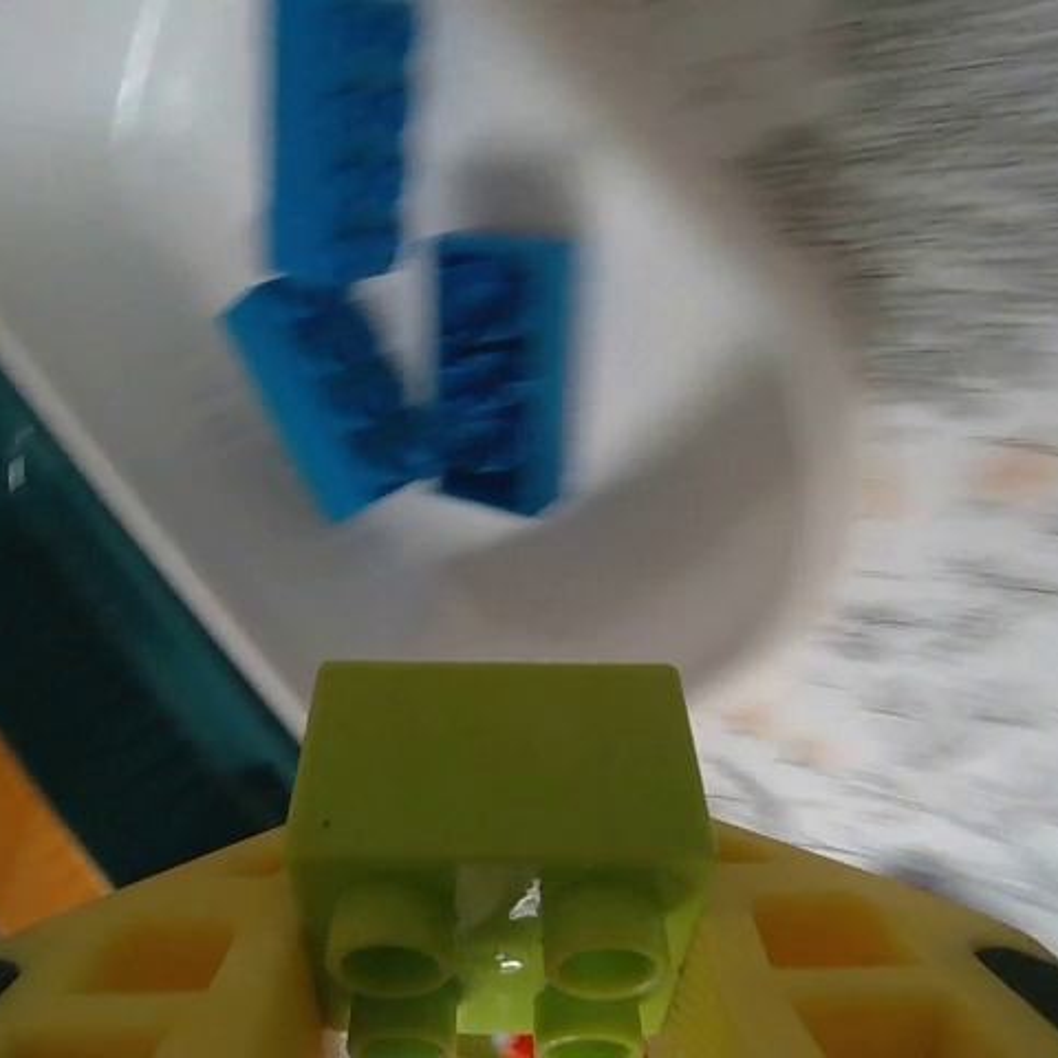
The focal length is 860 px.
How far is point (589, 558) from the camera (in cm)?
23.0
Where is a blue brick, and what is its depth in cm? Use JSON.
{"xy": [344, 49], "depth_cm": 18.5}
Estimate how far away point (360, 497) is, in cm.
22.5
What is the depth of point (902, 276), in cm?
16.8
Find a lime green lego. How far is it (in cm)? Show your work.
Pixel: (501, 838)
Endpoints: (289, 860), (710, 860)
Apparent size = 710 − 289 = 421 px
Real size ≈ 3.3 cm
Depth = focal length × real size ÷ apparent size = 860 × 3.3 ÷ 421 = 6.7 cm
